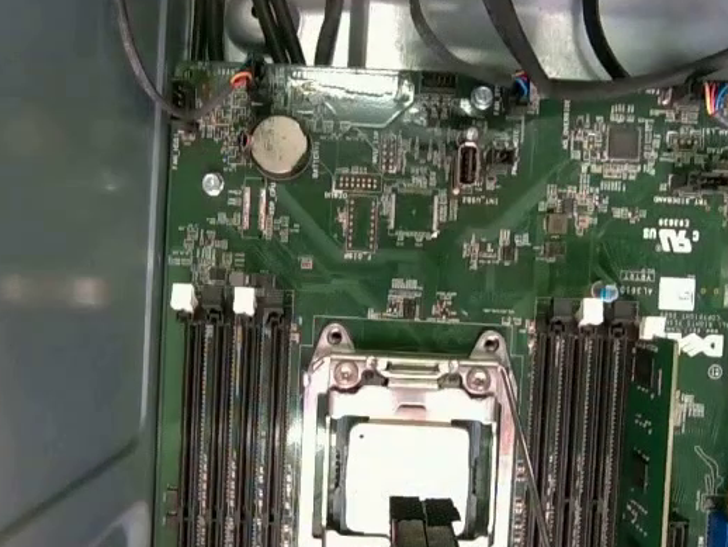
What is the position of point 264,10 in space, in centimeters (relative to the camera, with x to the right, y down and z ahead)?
(-3.7, -9.8, 20.9)

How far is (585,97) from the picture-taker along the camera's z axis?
0.620ft

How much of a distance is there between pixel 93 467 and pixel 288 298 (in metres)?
0.080

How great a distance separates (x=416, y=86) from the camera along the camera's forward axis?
199 millimetres

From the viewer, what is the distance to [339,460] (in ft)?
0.646

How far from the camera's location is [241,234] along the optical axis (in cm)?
20.1

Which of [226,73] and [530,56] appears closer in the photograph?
[530,56]

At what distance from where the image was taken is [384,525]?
7.48 inches

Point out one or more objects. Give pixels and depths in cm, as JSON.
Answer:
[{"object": "case wall", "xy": [45, 279], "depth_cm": 13.6}, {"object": "green motherboard", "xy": [494, 251], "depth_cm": 19.8}, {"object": "cpu cover", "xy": [402, 380], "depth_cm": 19.2}]

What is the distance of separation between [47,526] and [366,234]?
12.7 centimetres

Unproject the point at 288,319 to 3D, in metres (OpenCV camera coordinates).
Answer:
(-0.026, 0.016, 0.197)

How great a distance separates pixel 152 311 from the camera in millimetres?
195

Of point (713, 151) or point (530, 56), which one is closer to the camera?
point (530, 56)

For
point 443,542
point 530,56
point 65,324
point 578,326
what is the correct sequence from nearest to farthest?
point 443,542 → point 65,324 → point 530,56 → point 578,326

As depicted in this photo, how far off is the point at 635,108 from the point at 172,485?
215 mm

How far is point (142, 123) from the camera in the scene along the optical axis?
0.185m

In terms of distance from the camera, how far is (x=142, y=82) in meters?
0.169

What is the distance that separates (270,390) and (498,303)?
0.284ft
